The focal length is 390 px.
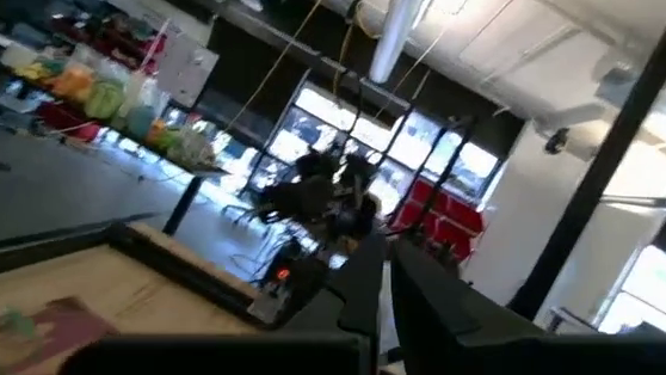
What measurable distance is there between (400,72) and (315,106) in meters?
1.109

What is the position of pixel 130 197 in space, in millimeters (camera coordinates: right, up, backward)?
(-1736, -88, -3397)

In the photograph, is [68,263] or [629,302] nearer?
[68,263]

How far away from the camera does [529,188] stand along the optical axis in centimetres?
418.0

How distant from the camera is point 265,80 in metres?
4.397

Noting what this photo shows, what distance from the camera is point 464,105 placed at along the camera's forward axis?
451.8 centimetres

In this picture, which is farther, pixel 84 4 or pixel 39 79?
pixel 84 4

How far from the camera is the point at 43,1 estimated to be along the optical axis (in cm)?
377.4

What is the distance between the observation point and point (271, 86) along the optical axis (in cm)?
439.0

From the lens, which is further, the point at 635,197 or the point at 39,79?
the point at 635,197

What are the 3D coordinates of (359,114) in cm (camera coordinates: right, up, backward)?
(31.3, 84.0, -443.1)

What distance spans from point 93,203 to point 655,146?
503.9cm

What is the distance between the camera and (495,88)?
4.327 metres

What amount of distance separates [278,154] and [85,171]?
1.799 metres

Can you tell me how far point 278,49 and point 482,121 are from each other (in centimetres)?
251.2

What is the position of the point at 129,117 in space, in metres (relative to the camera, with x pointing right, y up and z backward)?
(-1.396, 0.480, -2.721)

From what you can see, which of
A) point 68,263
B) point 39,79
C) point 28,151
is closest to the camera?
point 68,263

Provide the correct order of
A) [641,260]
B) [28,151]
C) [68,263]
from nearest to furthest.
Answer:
[68,263] < [28,151] < [641,260]

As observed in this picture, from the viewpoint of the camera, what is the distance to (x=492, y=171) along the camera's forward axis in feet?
14.451

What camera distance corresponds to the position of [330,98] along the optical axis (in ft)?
14.596

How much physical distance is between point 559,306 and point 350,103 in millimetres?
3061

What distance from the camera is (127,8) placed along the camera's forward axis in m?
4.214

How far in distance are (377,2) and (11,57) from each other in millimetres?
3152
